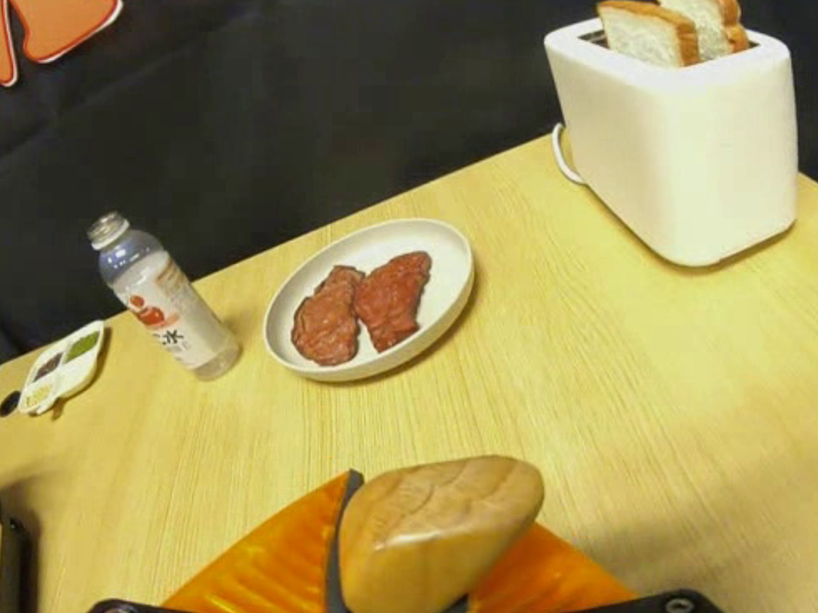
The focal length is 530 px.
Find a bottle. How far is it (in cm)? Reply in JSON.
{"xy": [137, 268], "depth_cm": 42.4}
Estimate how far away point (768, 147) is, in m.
0.270
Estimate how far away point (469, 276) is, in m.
0.420
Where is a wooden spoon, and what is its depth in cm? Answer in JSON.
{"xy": [433, 521], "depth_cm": 8.3}
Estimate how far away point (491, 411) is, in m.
0.326
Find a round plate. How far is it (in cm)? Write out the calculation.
Pixel: (389, 238)
Opposite edges: (271, 351), (471, 251)
Span in the image = √((471 − 271)² + (351 − 251)²) = 224 px
Actual span ≈ 20.7 cm
Depth = focal length × actual span ÷ span in the image = 530 × 20.7 ÷ 224 = 49.0 cm
